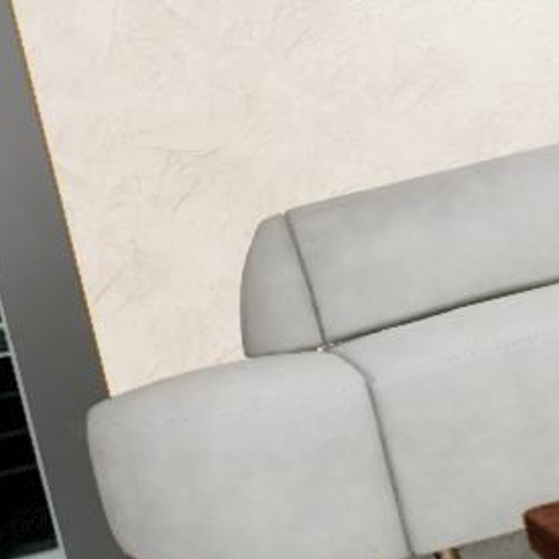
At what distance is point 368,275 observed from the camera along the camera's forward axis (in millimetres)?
2186

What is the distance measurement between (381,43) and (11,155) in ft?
4.71

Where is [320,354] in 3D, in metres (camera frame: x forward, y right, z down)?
(1.94, 0.11, 0.23)

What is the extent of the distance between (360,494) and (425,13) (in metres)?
1.84

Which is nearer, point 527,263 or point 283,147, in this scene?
point 527,263

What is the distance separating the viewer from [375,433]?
5.09 ft

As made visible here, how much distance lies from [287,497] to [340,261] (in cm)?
89

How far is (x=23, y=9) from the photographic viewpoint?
2389mm

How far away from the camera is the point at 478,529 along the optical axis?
1.57 meters

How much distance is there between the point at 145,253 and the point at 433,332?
44.6 inches

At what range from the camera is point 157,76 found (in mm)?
2429

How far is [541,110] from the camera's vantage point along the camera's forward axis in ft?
8.44

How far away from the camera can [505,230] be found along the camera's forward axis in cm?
225

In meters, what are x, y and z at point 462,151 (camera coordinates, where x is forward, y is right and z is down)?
(2.53, 0.68, -0.48)

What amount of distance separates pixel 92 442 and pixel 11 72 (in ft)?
4.52

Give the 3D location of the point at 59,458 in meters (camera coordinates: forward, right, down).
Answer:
(2.31, -0.81, 0.66)

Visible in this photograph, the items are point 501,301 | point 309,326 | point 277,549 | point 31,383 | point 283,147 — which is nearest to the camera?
point 277,549

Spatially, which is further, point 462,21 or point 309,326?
point 462,21

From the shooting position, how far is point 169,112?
243 cm

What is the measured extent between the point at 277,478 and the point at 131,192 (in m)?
1.29

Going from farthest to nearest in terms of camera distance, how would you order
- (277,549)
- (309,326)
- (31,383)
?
(31,383)
(309,326)
(277,549)

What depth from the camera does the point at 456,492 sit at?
1549 millimetres
